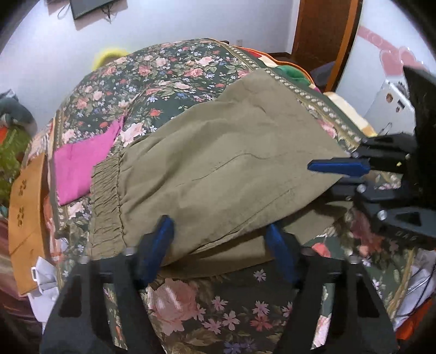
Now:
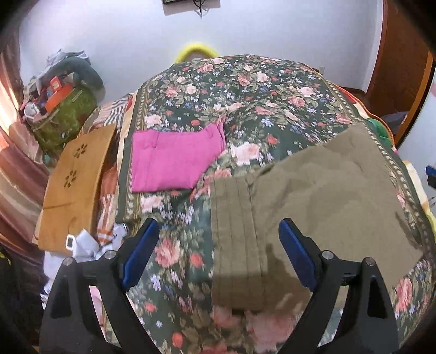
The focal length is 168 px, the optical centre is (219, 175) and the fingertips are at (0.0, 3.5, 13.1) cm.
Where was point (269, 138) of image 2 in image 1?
[152, 112]
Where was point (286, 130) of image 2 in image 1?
[170, 99]
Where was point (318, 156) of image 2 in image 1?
[205, 111]
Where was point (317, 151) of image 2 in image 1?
[203, 107]
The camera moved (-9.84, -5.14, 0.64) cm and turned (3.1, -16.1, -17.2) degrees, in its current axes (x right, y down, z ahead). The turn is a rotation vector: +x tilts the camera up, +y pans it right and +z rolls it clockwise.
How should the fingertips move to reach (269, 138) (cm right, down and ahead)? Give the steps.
Match in image 1: (152, 112)
Lens distortion: too large to triangulate
Estimated depth ≈ 29.6 cm
Right of the camera ≈ 9.4 cm
Down from the camera ≈ -6.8 cm
From the fingertips = (right, down, depth) − fingertips = (9.4, -6.8, 29.6) − (0.0, 3.5, 13.1) = (9.4, -10.3, 16.5) cm
Between the fingers? no
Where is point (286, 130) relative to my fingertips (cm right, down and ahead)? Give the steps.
Match in image 1: (170, 99)
Lens distortion: too large to triangulate
Estimated depth ≈ 30.7 cm
Right of the camera ≈ 13.4 cm
Down from the camera ≈ -9.0 cm
From the fingertips = (right, down, depth) − fingertips = (13.4, -9.0, 30.7) − (0.0, 3.5, 13.1) = (13.4, -12.5, 17.6) cm
Between the fingers? no
